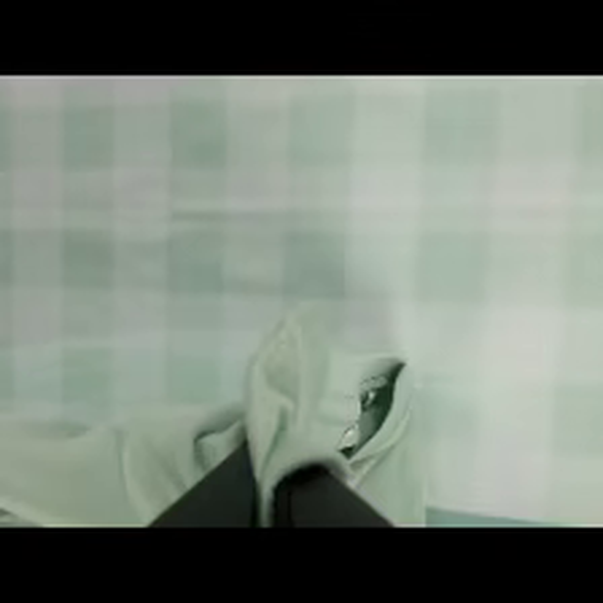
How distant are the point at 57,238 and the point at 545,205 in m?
0.306

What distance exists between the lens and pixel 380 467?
355 millimetres

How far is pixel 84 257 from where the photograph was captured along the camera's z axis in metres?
0.419

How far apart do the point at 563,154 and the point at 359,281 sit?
129mm

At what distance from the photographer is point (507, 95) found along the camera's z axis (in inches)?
13.52

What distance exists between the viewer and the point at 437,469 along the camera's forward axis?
36.3 centimetres

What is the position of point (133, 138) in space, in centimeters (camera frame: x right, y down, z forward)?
(-8.3, -12.8, 40.1)

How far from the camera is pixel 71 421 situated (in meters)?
0.429

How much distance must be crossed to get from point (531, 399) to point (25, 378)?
332mm

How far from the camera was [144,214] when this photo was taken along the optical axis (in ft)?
1.327

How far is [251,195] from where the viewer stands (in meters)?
0.384

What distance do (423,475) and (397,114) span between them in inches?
8.28

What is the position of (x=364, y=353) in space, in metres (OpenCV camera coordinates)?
(0.062, 0.011, 0.370)

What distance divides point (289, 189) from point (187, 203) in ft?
0.221

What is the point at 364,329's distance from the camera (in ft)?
1.215

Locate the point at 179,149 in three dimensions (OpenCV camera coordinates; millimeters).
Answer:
(-53, -119, 394)

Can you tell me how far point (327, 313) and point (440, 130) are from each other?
12.3cm

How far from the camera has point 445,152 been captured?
13.91 inches
